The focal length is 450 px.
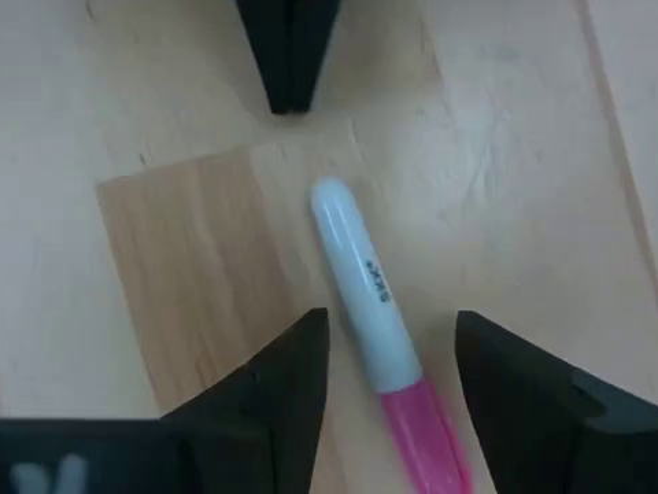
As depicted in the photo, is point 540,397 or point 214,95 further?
point 214,95

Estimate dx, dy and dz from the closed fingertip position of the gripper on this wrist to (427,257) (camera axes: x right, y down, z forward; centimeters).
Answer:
(0.9, -1.6, 0.2)

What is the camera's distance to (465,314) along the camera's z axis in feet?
0.340

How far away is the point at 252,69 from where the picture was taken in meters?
0.109

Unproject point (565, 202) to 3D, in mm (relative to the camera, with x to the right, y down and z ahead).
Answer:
(61, -12, 112)

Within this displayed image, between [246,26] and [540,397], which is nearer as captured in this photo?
[540,397]

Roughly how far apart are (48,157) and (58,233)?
18 mm

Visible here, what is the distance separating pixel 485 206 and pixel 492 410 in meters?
0.051

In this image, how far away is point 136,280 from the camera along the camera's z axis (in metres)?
0.108

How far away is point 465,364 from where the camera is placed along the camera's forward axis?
0.318ft

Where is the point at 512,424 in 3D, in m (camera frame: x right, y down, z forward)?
(0.032, 0.031, 0.076)

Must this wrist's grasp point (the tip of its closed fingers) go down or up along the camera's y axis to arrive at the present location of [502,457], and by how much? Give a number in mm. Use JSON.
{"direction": "down", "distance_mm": 20}

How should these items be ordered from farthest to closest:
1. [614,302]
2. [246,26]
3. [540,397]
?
[614,302]
[246,26]
[540,397]

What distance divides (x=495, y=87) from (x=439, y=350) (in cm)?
6.8

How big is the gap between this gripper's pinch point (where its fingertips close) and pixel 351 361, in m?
0.014

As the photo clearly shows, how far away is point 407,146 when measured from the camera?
0.110 m

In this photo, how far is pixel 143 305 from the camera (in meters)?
0.108

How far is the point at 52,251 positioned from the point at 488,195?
0.349 feet

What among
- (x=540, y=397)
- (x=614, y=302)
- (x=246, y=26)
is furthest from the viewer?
(x=614, y=302)

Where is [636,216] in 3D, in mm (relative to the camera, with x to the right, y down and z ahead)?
(81, -8, 113)

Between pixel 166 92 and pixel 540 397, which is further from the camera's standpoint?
pixel 166 92

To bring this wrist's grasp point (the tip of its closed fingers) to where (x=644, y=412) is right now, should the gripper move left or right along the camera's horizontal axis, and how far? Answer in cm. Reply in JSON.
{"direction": "right", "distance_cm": 2.7}

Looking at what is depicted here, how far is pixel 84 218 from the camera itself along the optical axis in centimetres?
10.7

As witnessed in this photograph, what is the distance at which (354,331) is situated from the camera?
0.108 m

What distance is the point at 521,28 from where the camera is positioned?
0.366 feet

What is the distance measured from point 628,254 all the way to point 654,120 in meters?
0.037
